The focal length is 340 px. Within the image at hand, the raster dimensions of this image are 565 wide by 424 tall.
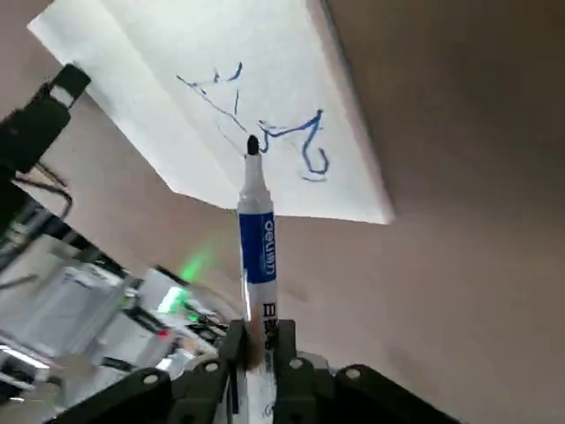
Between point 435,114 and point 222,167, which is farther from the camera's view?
point 222,167

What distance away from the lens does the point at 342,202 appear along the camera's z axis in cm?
25.2

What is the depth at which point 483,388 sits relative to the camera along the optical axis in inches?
16.45

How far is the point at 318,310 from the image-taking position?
514 millimetres

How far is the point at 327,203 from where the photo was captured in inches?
10.36

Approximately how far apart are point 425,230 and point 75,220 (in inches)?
46.68

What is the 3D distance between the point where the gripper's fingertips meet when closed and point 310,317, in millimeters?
426

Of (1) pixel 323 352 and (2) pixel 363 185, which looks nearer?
(2) pixel 363 185

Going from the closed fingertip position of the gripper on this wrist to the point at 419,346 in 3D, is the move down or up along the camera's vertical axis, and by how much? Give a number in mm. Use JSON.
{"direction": "down", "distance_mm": 110}

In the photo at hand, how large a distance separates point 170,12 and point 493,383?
1.578 feet

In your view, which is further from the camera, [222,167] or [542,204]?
[222,167]

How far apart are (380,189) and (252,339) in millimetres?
137

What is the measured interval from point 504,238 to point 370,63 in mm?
139

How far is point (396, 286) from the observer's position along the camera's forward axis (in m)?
0.33

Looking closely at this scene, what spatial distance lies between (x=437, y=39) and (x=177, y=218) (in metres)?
0.46

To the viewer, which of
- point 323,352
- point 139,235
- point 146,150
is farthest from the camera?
point 139,235

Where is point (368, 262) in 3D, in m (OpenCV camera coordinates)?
(0.080, 0.047, 0.323)

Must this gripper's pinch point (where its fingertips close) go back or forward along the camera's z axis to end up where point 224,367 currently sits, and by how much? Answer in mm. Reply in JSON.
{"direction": "back", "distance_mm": 45}

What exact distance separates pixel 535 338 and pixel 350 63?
10.61 inches

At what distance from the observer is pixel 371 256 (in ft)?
1.03

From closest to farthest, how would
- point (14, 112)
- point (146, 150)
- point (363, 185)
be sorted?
point (363, 185) → point (14, 112) → point (146, 150)

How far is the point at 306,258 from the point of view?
0.39 meters

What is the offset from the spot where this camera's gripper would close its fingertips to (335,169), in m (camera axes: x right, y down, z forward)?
(0.043, -0.084, 0.073)

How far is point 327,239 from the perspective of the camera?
0.33 metres

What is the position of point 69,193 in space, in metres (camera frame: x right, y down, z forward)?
(-0.512, -0.049, 0.811)

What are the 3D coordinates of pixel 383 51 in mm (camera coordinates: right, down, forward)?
(47, -77, 161)

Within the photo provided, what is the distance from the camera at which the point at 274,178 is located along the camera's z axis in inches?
10.68
